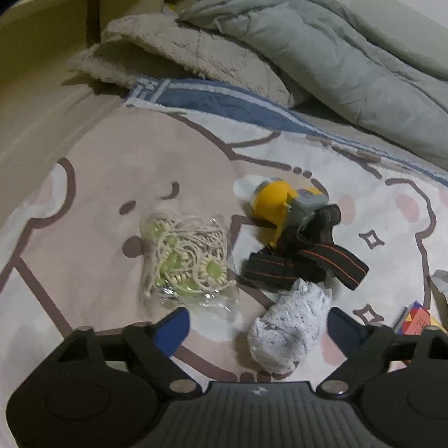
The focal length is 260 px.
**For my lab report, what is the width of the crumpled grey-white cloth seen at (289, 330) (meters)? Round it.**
~0.05 m

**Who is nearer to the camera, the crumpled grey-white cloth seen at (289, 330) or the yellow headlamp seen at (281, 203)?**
The crumpled grey-white cloth

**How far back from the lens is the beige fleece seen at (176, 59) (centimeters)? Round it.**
~34 cm

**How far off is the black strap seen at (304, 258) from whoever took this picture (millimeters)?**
~221 mm

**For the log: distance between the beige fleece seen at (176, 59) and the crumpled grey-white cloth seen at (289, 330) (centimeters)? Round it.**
~46 cm

